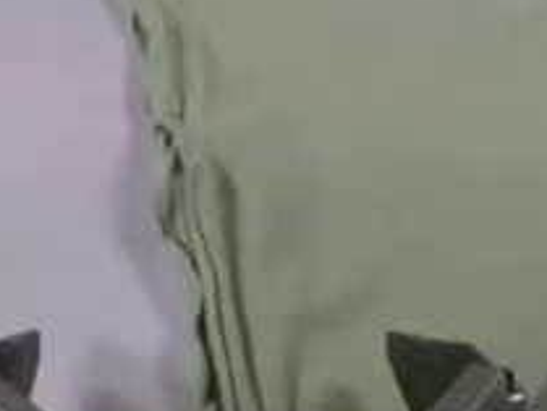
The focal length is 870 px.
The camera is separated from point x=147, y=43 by 17in.
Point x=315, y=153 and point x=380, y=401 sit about 5in from each other.
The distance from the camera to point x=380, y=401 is 11in.
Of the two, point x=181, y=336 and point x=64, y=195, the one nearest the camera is point x=181, y=336.
